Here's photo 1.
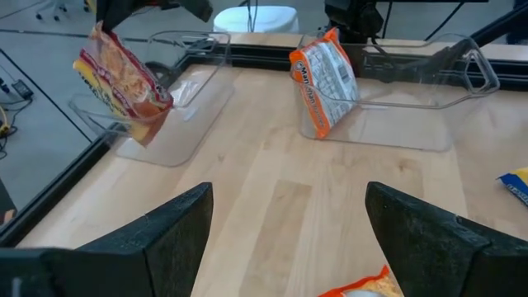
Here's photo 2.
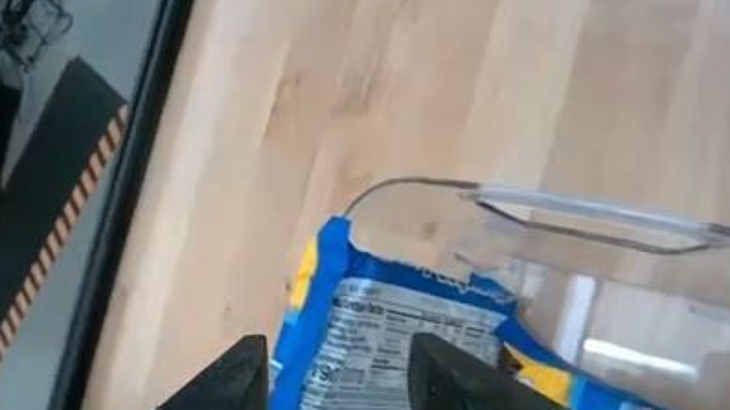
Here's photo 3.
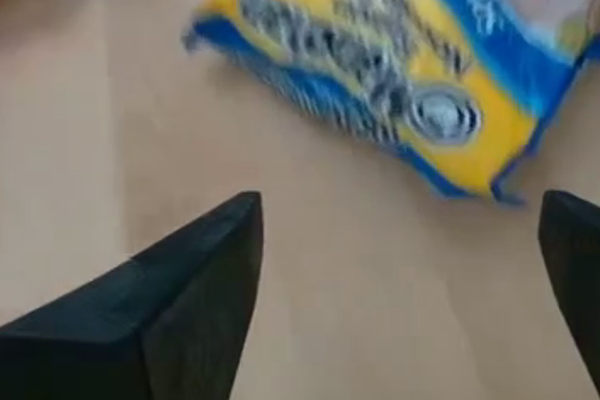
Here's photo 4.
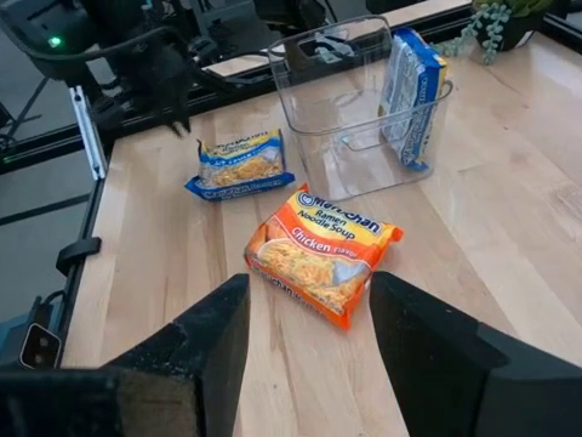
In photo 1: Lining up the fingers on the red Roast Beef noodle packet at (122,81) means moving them 7.0 inches left and 1.0 inches up.
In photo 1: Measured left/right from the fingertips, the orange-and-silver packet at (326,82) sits 3.1 inches right.
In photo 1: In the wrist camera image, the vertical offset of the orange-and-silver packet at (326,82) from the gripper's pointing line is 0.6 inches up.
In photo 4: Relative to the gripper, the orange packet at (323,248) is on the right.
